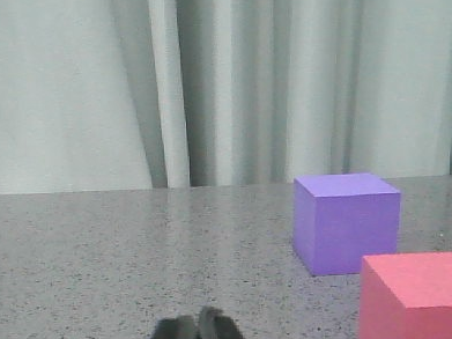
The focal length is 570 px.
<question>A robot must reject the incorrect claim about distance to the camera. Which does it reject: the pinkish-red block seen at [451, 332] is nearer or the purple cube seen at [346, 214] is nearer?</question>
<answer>the purple cube is nearer</answer>
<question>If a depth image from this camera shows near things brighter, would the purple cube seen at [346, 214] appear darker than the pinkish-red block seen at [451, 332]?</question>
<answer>yes</answer>
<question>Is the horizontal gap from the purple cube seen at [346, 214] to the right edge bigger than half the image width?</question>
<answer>no</answer>
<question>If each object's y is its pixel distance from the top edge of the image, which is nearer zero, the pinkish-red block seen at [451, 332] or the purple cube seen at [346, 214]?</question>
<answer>the purple cube</answer>
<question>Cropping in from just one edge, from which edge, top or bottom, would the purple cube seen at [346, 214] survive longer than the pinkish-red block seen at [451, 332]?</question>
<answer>bottom</answer>
